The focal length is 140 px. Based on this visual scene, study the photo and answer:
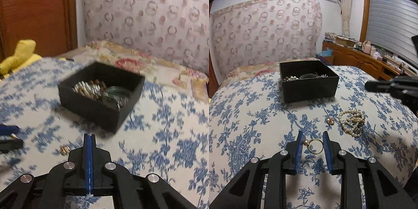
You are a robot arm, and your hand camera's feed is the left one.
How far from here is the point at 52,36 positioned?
1.051 meters

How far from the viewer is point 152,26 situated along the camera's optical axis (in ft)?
5.444

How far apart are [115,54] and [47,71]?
1.003 m

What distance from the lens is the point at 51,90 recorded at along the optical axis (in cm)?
31.9

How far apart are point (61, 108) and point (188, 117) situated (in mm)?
284

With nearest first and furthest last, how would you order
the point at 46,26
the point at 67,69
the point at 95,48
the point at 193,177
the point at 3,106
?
the point at 193,177 < the point at 3,106 < the point at 67,69 < the point at 46,26 < the point at 95,48

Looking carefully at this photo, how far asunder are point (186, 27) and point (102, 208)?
83.70 inches

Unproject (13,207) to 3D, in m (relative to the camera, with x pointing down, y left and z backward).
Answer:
(0.050, 0.042, -0.040)

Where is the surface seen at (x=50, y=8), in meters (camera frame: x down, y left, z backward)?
(-0.826, 0.433, -0.892)

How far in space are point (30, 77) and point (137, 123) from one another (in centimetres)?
33.2

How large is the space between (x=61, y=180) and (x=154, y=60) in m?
1.343

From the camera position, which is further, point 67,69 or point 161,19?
point 161,19

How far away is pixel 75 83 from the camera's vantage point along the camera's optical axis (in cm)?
28.4

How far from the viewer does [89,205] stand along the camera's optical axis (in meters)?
0.139

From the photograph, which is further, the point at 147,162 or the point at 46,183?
the point at 147,162

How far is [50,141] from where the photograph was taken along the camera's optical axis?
209 millimetres

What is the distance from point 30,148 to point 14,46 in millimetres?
872

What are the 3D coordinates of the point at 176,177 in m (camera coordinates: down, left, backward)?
(0.112, -0.115, -0.168)

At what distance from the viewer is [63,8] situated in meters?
1.020

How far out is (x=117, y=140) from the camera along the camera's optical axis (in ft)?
0.722

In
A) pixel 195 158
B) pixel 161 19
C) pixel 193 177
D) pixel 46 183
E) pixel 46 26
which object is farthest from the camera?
pixel 161 19

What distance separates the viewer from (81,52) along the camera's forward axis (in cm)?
118.2

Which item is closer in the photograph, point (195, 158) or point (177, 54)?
point (195, 158)
